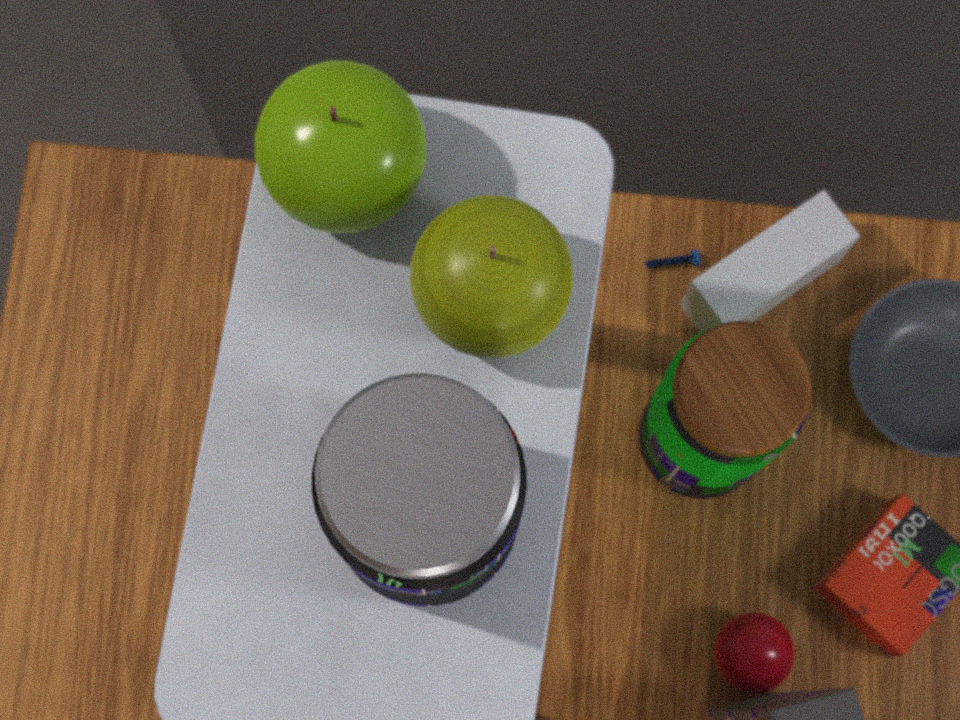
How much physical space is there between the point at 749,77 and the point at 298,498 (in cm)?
80.2

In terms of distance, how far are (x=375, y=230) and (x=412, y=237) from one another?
0.050 ft

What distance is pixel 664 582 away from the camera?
2.927 ft

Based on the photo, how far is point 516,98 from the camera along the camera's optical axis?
141.0 cm

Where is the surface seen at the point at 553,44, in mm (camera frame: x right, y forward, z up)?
(59, 1290, 253)

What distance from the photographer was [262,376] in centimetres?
64.0

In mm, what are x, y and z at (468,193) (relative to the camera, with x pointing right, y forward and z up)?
(-5, 657, 68)

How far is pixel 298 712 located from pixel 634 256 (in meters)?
0.41

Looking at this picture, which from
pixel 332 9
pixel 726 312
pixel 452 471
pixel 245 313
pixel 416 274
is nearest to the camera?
pixel 452 471

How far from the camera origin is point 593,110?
1.42 meters

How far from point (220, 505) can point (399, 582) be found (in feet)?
0.42

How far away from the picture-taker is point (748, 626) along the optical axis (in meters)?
0.85

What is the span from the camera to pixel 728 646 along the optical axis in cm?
85.0

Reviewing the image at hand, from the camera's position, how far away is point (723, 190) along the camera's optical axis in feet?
5.25

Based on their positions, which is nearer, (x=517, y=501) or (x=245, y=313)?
(x=517, y=501)

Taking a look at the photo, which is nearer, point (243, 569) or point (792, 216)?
point (243, 569)

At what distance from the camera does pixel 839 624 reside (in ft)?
2.91
